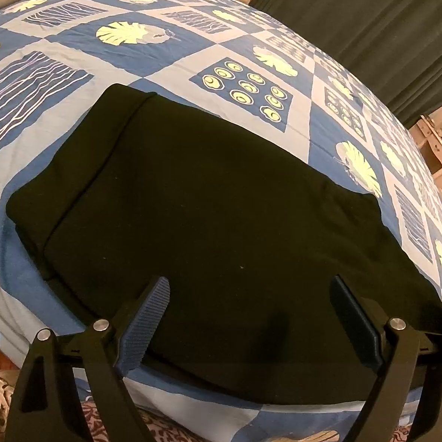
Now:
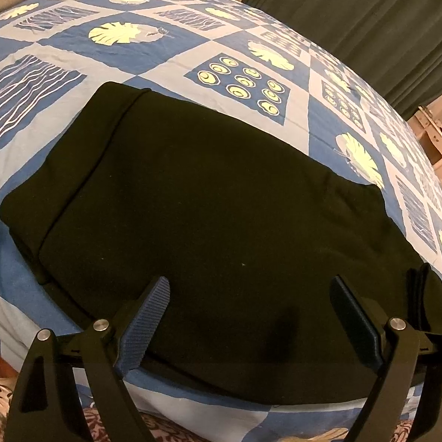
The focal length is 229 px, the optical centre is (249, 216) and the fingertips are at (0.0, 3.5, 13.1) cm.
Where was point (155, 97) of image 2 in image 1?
[161, 101]
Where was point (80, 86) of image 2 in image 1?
[86, 85]
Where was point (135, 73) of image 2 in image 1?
[141, 75]
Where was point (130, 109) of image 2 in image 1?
[136, 112]
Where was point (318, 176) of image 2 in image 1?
[317, 184]
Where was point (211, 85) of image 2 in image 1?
[215, 90]
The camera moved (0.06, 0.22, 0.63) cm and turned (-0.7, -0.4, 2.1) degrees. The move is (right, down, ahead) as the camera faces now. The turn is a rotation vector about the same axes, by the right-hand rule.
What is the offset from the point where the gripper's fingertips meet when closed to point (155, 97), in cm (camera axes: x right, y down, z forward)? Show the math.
Same point in image 1: (161, 101)
Lens distortion: too large to triangulate
Depth ~ 15.0 cm
Right of the camera ~ -7.3 cm
Down from the camera ~ -9.2 cm
Offset = (right, down, depth) - fingertips = (-7.3, -9.2, 15.0) - (0.0, 3.5, 13.1) = (-7.3, -12.7, 1.9) cm
Is that point where the fingertips would close? no
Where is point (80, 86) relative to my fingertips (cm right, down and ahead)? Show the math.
Same point in image 1: (86, 85)
Lens distortion: too large to triangulate
Depth ~ 15.8 cm
Right of the camera ~ -17.4 cm
Down from the camera ~ -13.4 cm
Offset = (right, down, depth) - fingertips = (-17.4, -13.4, 15.8) - (0.0, 3.5, 13.1) = (-17.4, -16.9, 2.7) cm
Is that point where the fingertips would close? no
